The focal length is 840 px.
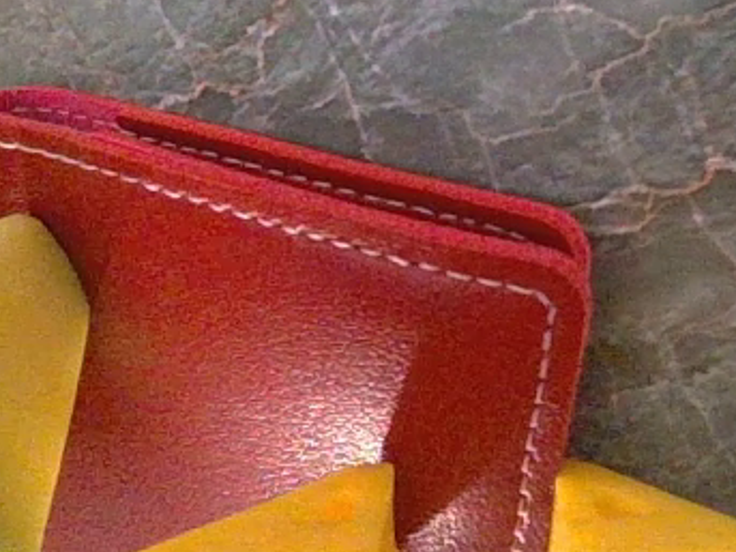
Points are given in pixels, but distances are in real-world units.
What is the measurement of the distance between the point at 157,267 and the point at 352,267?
2.5 cm

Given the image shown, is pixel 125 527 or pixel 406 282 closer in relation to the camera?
pixel 406 282

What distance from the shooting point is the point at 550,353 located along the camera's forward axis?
0.080m

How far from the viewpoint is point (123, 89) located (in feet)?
0.341

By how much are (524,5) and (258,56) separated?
3.2 cm

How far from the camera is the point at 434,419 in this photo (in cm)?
9.0

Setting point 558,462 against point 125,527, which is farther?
point 125,527

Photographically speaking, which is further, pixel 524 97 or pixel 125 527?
pixel 125 527

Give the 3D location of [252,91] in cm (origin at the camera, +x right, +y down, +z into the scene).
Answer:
(-1.3, -2.1, 9.5)

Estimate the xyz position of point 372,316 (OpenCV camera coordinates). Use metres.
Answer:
(0.001, 0.004, 0.088)

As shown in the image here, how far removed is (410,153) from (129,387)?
48 mm

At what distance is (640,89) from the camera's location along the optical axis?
7.4 cm

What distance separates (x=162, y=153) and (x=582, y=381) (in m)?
0.053

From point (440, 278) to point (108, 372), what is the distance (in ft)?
0.162

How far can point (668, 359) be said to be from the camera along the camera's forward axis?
0.086 meters

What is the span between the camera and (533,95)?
80 millimetres

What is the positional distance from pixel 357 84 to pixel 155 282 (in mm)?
33

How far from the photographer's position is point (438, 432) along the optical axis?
0.297 feet

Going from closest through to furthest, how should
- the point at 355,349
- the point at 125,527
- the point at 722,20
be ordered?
the point at 722,20, the point at 355,349, the point at 125,527

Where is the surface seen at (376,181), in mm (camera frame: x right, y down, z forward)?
(1, -10, 87)

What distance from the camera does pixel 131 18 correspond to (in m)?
0.099

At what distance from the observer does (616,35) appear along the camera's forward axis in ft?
0.240

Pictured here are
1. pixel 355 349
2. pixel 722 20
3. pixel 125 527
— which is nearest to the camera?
pixel 722 20
